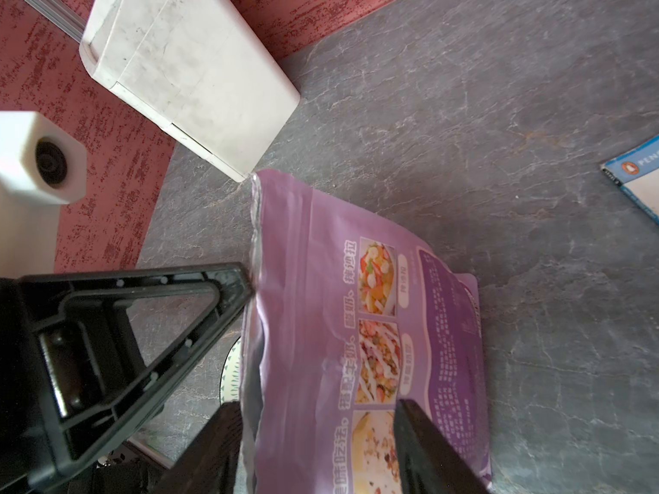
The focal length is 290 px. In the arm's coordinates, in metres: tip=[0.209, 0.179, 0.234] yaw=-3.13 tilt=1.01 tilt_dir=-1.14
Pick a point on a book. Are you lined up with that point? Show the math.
Book: at (644, 173)
Where the gripper would land if lowered vertically: (377, 411)
Offset right in the image ≈ 0.178 m
Offset up in the image ≈ 0.161 m
Image right, in the arm's axes = (cos(yaw), sin(yaw)) = (cos(-3.13), sin(-3.13)) = (-1.000, -0.012)
Image up, in the arm's axes = (-sin(yaw), cos(yaw)) = (0.012, -1.000)
Move = offset right * image right + offset up * image up = 0.178 * (-1.000, -0.012) + 0.161 * (0.012, -1.000) = (-0.176, -0.163) m
Target = tip + move = (0.209, 0.179) + (-0.176, -0.163) = (0.033, 0.016) m
Length of the move = sqrt((-0.176)^2 + (-0.163)^2) = 0.240 m
Lined up (within 0.02 m)? 0.240 >= 0.02, so no
